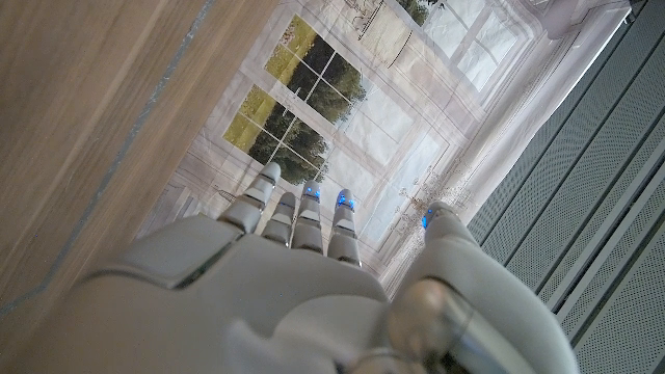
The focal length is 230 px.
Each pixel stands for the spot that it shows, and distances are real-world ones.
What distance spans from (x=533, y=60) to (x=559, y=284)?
97.2cm

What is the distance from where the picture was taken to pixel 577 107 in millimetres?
1464

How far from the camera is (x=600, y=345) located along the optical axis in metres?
0.916

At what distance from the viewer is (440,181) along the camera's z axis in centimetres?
75.2

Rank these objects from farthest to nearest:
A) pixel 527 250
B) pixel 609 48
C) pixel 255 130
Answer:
pixel 609 48 > pixel 527 250 > pixel 255 130

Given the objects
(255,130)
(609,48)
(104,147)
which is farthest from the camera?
(609,48)

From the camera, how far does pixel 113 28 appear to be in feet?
0.722

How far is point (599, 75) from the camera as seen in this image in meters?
1.449

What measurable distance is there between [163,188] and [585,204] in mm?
1798

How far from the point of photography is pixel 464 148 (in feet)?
2.449

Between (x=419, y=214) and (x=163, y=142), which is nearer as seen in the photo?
(x=163, y=142)

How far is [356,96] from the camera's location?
0.643m

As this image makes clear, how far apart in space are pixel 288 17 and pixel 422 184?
57.4cm

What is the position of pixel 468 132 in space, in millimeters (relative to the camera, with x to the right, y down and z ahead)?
(420, -185, 738)

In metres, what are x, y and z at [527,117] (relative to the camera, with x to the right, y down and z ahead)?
(0.632, -0.237, 0.765)

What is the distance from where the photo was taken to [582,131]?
4.496ft

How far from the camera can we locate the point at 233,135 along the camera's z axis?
0.600 m

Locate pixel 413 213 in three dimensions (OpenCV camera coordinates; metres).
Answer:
(0.250, 0.055, 0.755)

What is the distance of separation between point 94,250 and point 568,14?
4.450ft

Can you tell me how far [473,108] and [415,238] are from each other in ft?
1.378

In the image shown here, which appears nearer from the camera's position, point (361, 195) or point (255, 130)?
point (255, 130)

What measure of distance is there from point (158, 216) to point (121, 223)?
0.130 m

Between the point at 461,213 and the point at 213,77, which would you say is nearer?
the point at 213,77
